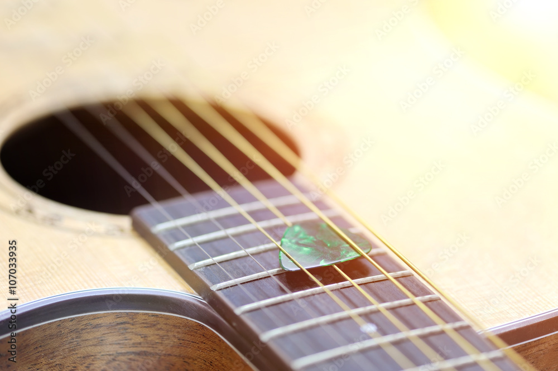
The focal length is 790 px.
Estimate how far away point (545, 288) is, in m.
0.26
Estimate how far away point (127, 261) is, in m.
0.26
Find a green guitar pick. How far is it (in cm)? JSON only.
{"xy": [318, 246], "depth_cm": 24.6}
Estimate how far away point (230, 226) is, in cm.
26.6
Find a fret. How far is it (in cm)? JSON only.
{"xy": [338, 317], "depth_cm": 22.4}
